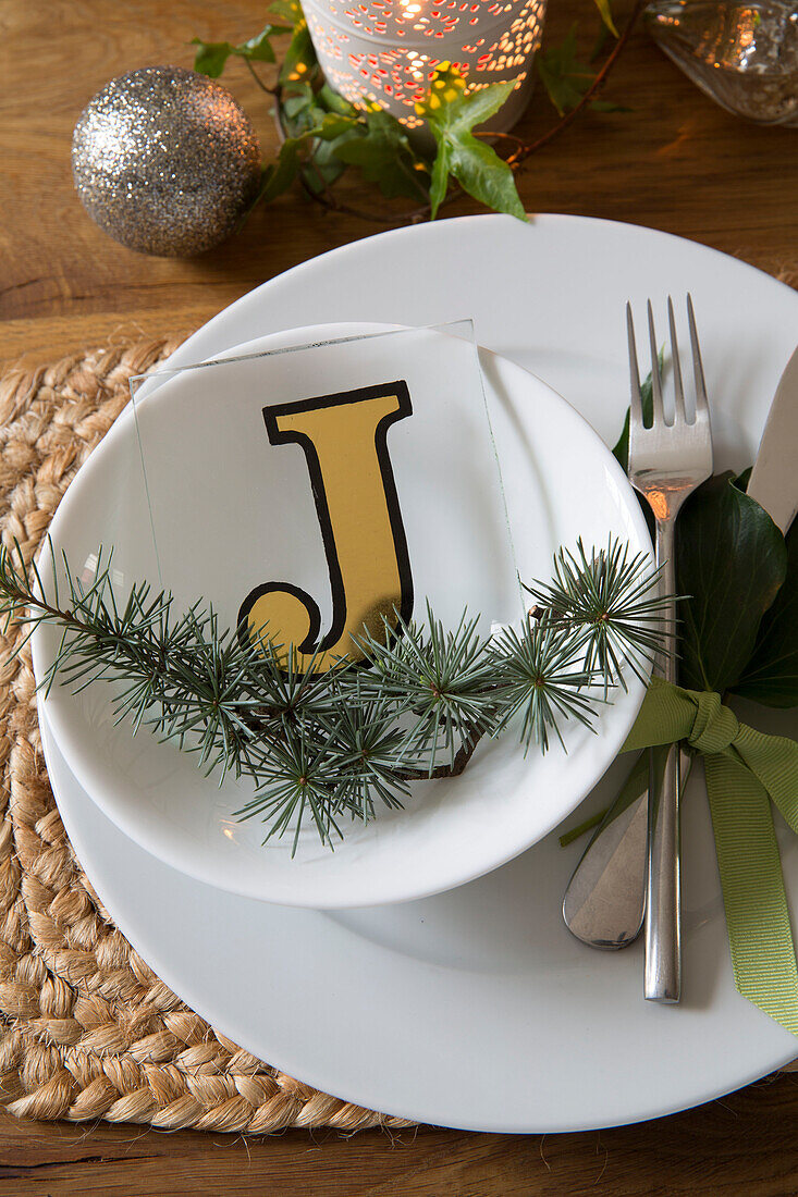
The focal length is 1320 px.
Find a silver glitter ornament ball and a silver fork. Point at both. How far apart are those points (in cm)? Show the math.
Silver glitter ornament ball: pixel (166, 160), depth ≈ 42.4 cm
Silver fork: pixel (665, 495), depth ≈ 36.7 cm
Gap across the image ≈ 18.6 cm
Depth gap = 42.4 - 36.7 = 5.7 cm
Distance = √(gap across the image² + depth gap²) = √(18.6² + 5.7²) = 19.5 cm
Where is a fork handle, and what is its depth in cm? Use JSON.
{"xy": [665, 829], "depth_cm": 34.5}
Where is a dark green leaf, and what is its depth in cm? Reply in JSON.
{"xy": [724, 582], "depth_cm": 35.2}
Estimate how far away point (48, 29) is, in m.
0.507
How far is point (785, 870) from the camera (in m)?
0.345
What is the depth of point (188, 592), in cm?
33.9
